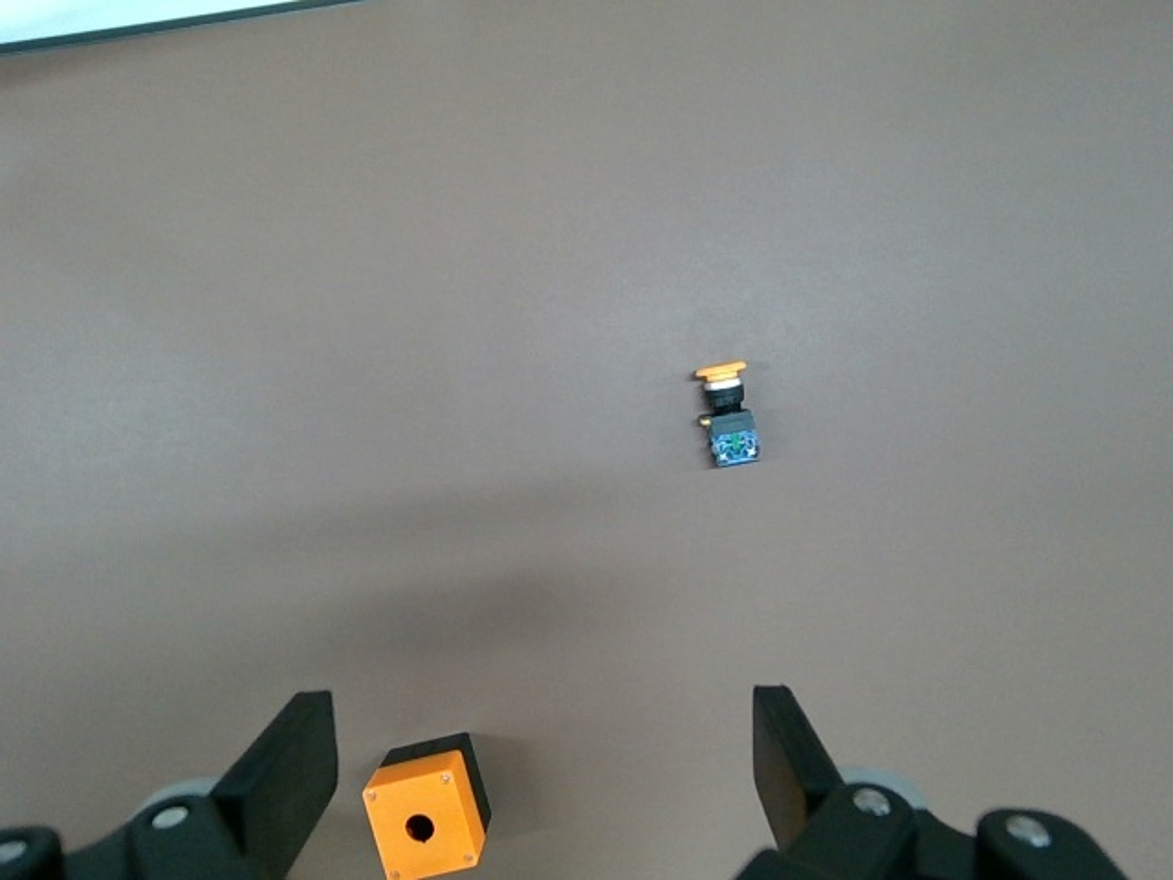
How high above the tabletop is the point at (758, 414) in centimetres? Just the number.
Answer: 0.0
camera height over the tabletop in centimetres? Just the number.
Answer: 56.8
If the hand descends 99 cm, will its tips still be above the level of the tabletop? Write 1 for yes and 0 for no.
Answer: 0
